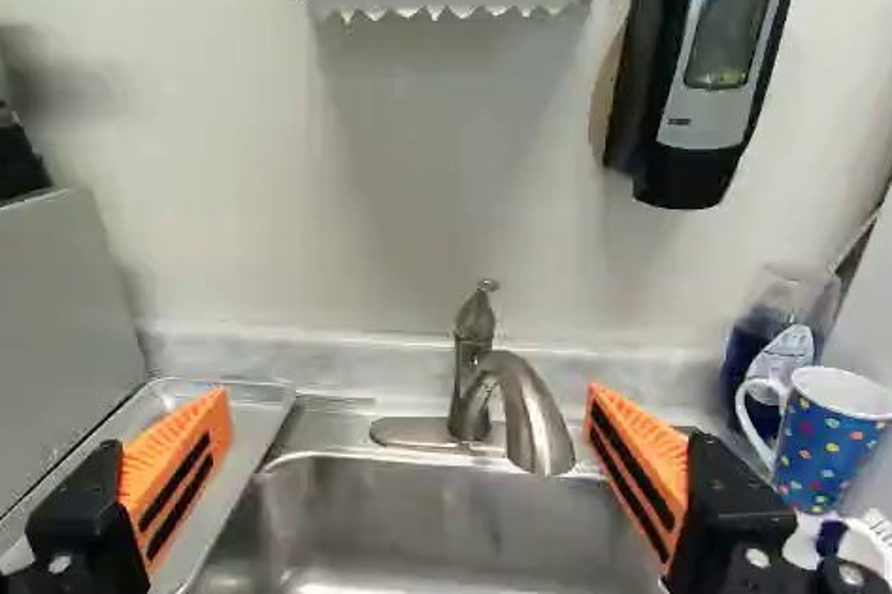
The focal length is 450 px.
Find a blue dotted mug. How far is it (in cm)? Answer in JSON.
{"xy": [832, 440], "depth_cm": 43.7}
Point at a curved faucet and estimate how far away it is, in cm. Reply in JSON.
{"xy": [530, 421], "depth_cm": 34.4}
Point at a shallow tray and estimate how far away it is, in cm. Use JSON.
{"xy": [246, 462], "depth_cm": 56.2}
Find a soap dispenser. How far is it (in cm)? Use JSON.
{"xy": [719, 25], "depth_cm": 38.8}
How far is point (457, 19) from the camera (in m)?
0.492
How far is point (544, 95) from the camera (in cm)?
51.5
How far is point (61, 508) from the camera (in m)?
0.108
